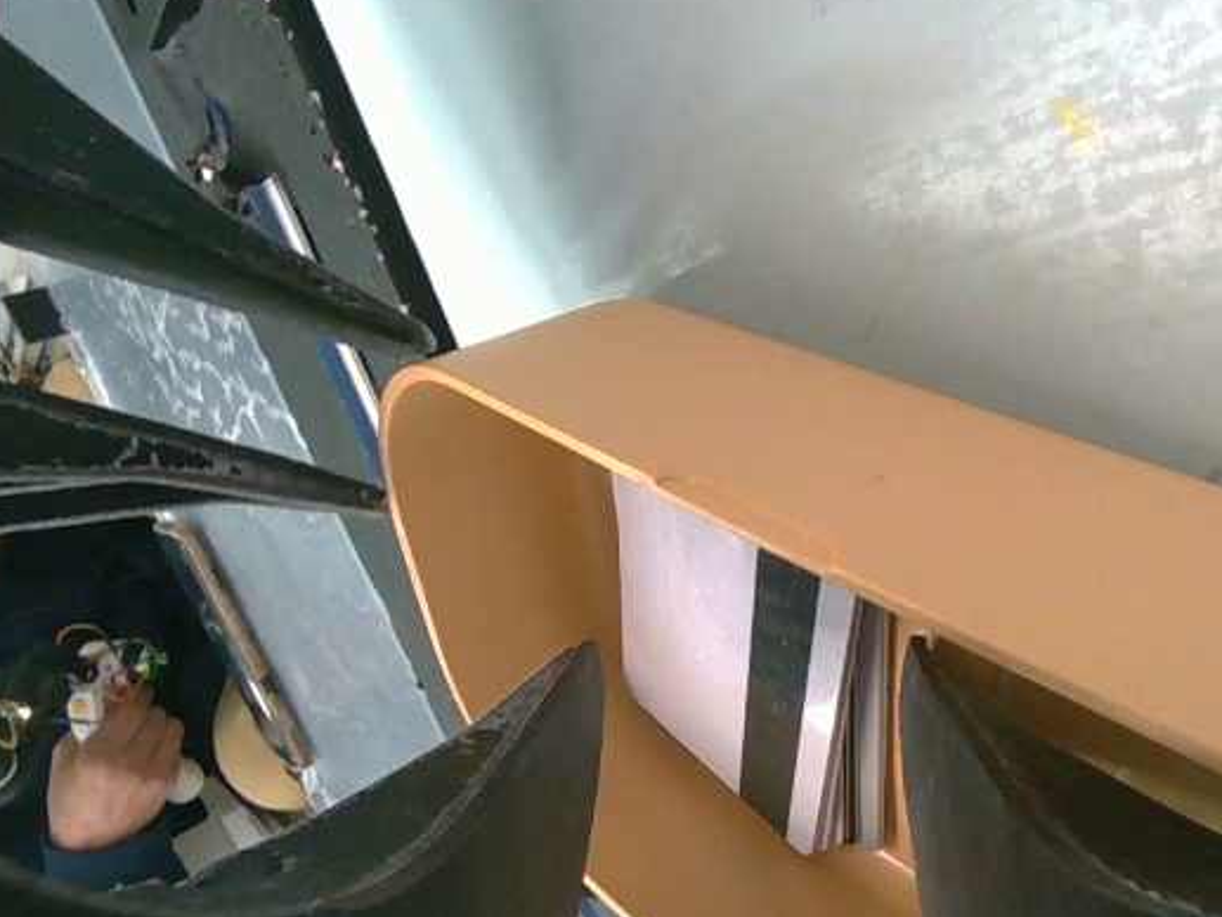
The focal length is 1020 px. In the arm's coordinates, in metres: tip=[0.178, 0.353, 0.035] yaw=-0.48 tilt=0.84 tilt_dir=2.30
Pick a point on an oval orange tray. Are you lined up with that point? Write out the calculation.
Oval orange tray: at (1168, 599)
Where the gripper would land if it went straight down: (799, 634)
Gap right in the picture ≈ 0.056 m
Gap up in the picture ≈ 0.047 m
Picture right, in the arm's axes = (cos(yaw), sin(yaw)) = (cos(-0.48), sin(-0.48)) = (0.887, -0.462)
Picture up, in the arm's axes = (-sin(yaw), cos(yaw)) = (0.462, 0.887)
Move = gap right × picture right + gap up × picture up = 0.056 × (0.887, -0.462) + 0.047 × (0.462, 0.887) = (0.071, 0.016) m
Goal = tip + move = (0.178, 0.353) + (0.071, 0.016) = (0.249, 0.369) m
Distance to move = √(0.071² + 0.016²) = 0.073 m
Lined up (within 0.02 m)? 0.073 ≥ 0.02, so no
